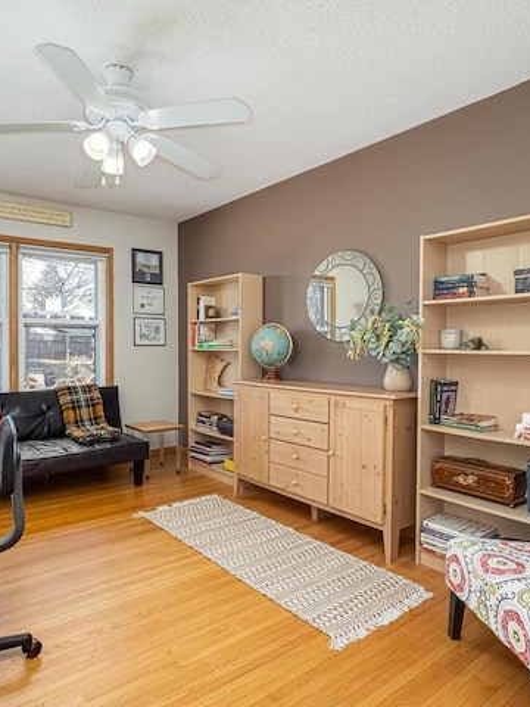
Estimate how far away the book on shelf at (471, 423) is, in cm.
253.9
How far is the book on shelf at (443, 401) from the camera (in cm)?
268.0
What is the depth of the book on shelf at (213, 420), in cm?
450.4
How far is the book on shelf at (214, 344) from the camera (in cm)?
443.6
